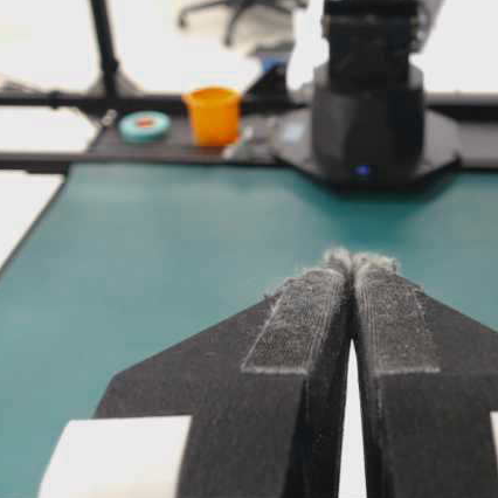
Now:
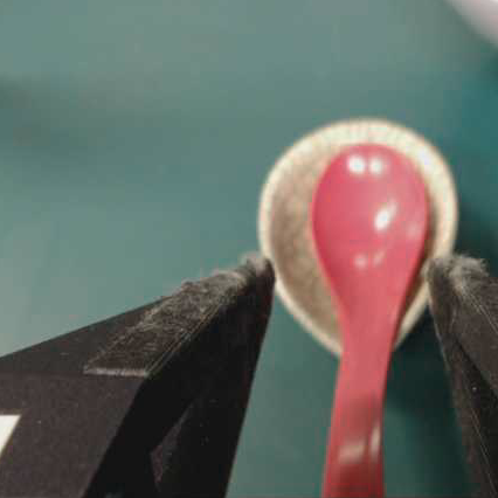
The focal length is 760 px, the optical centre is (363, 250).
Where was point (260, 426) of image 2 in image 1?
out of view
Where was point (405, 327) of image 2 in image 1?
out of view
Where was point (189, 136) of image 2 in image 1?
out of view
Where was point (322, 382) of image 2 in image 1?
out of view
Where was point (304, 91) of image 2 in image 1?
out of view
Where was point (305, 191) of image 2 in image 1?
out of view
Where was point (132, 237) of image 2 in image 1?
out of view
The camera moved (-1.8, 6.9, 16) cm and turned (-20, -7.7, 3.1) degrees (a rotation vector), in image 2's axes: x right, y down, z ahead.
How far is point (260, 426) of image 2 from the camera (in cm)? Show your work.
Match in image 1: out of view, so can't triangulate
Estimated depth ≈ 22.0 cm
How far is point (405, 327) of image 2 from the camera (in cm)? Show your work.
Match in image 1: out of view, so can't triangulate
Estimated depth ≈ 21.0 cm
